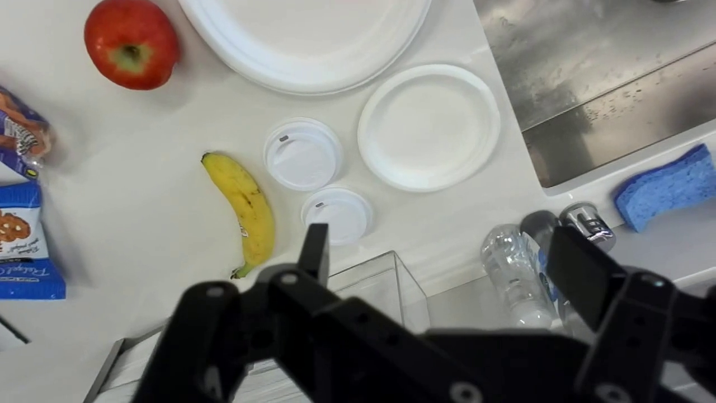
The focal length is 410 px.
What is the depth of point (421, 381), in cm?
7.1
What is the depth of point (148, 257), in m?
0.542
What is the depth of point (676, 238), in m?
0.487
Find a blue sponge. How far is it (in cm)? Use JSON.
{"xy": [668, 184], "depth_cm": 47.3}
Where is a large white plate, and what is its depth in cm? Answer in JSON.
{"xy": [313, 47], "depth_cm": 39.0}
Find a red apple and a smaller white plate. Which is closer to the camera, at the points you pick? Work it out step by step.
Red apple: pixel (131, 45), depth ≈ 32.8 cm
Smaller white plate: pixel (429, 127), depth ≈ 44.2 cm
Compare the depths: 32.8 < 44.2
Closer: red apple
